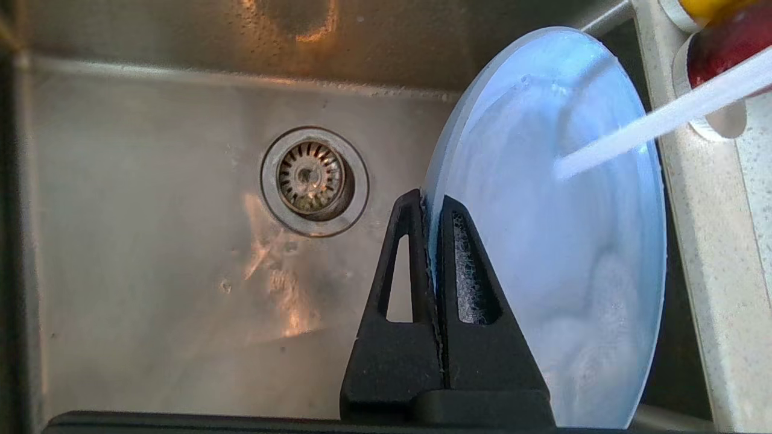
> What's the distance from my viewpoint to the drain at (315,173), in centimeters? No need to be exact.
44 cm.
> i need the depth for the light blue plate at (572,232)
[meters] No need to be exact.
0.20 m.
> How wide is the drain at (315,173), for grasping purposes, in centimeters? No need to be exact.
12 cm.
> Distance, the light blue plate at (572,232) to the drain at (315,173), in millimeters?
304 mm.
